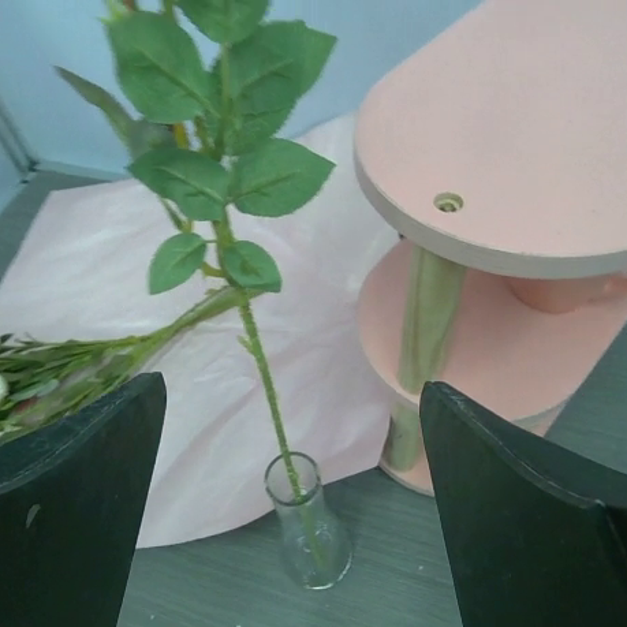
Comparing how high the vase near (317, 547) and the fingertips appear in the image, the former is lower.
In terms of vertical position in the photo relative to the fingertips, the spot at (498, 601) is further down.
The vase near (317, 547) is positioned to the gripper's right.
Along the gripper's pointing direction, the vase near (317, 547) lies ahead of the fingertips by 0.066 metres.
